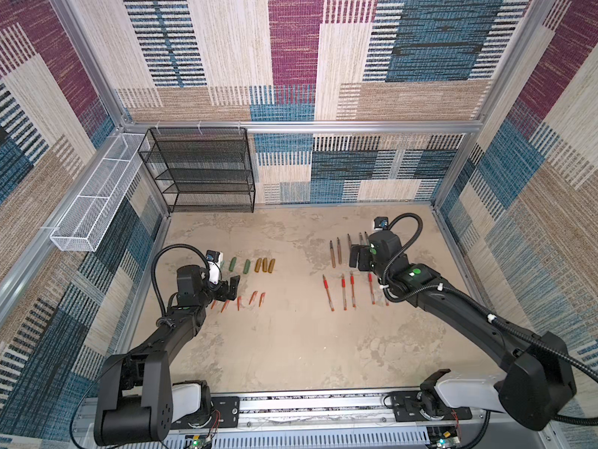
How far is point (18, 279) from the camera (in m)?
0.559
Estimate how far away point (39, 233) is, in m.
0.634
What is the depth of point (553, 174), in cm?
70.4
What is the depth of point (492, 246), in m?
0.939
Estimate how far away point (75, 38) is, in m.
0.738
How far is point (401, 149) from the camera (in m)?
1.065
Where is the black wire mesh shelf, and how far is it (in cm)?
(197, 170), 111.3 cm
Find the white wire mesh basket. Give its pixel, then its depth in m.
(83, 225), 0.719 m
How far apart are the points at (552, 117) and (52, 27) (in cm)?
124.3
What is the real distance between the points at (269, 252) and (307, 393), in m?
0.487
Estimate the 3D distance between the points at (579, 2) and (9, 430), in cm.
152.1
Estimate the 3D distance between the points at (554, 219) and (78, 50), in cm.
130.8
